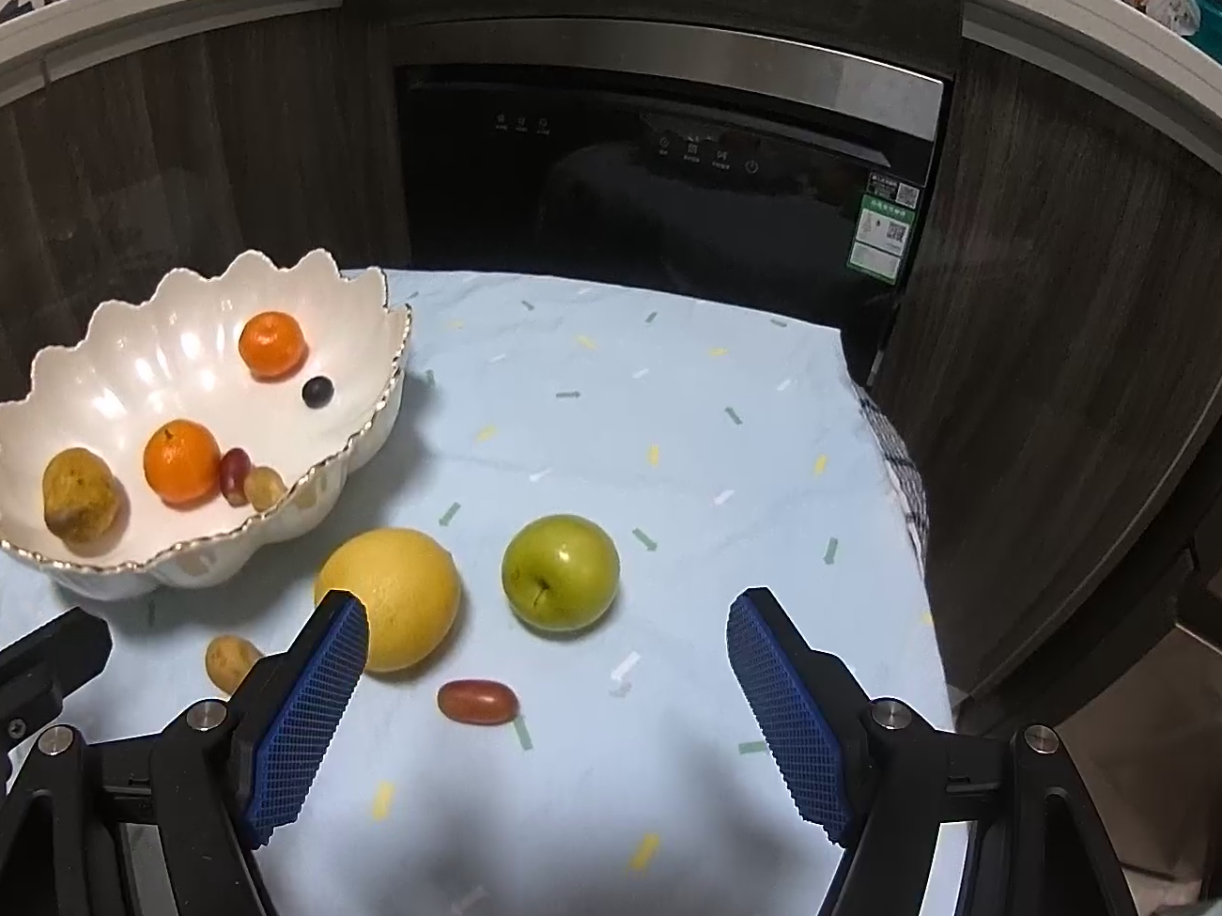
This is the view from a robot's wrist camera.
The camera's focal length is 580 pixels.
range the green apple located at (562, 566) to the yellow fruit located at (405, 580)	2.3 inches
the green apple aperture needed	1.8 inches
